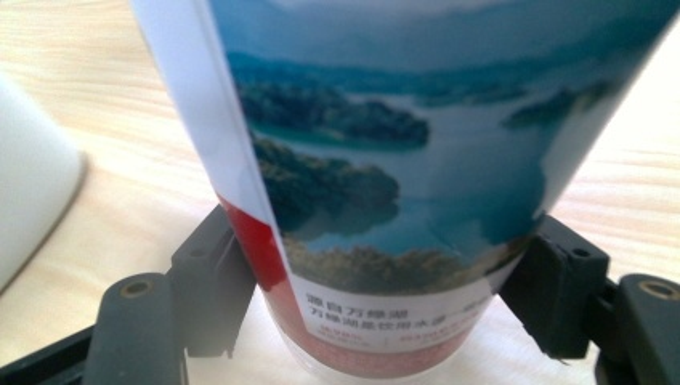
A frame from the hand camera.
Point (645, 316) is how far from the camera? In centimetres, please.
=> 5.6
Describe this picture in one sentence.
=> A black gripper is around a tapered container printed with a lake and tree-covered islands, above a pale wood-grain surface with part of a white object at the left.
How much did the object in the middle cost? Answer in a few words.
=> Can't tell from the photo.
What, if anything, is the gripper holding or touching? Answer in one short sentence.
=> It appears to be holding a tapered, cup-like container.
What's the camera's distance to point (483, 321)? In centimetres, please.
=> 14.2
